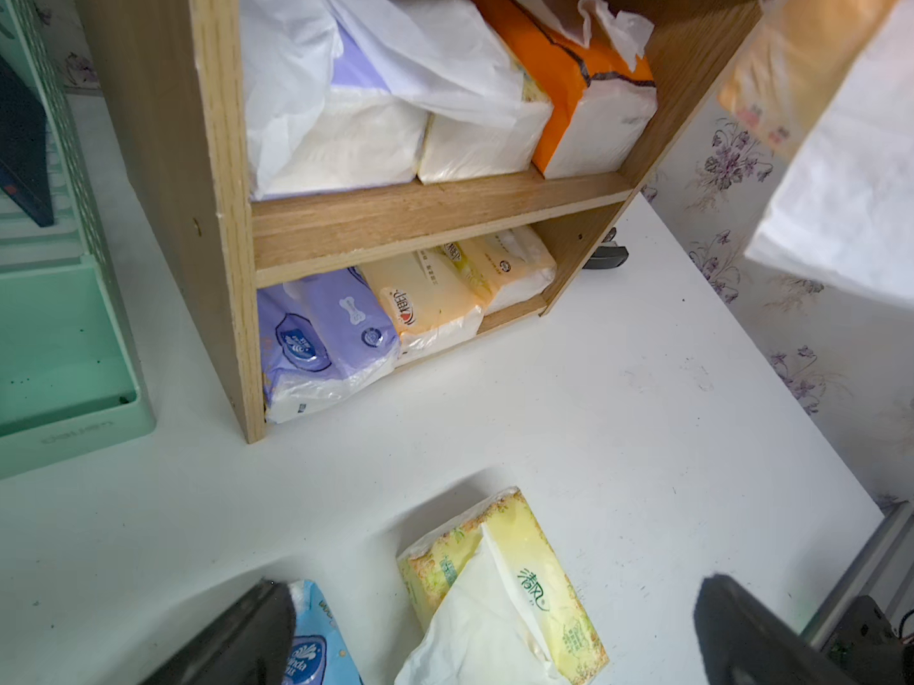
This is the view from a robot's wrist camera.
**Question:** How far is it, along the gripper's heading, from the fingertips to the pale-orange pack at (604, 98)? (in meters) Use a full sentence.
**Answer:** For the fingertips to be even with the pale-orange pack at (604, 98), the arm must advance 0.255 m.

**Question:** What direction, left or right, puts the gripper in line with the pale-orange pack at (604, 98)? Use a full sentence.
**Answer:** In this image, the pale-orange pack at (604, 98) sits on the gripper's right.

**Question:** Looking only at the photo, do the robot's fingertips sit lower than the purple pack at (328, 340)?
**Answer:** Yes.

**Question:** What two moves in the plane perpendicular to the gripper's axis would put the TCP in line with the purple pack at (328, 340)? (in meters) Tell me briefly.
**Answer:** It's 0.116 m left and 0.036 m down.

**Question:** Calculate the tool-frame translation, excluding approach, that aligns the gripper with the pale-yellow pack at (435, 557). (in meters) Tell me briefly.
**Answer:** Go 0.041 m left and 0.146 m down.

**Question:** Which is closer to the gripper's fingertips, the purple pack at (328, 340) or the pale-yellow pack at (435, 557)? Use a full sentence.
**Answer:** Of the purple pack at (328, 340) and the pale-yellow pack at (435, 557), the manipulator's fingertips sit nearer to the pale-yellow pack.

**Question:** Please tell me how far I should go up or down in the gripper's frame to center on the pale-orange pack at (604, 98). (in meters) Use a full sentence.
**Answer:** The up/down offset of the pale-orange pack at (604, 98) from the tool axis, in the end effector's frame, is 0.102 m up.

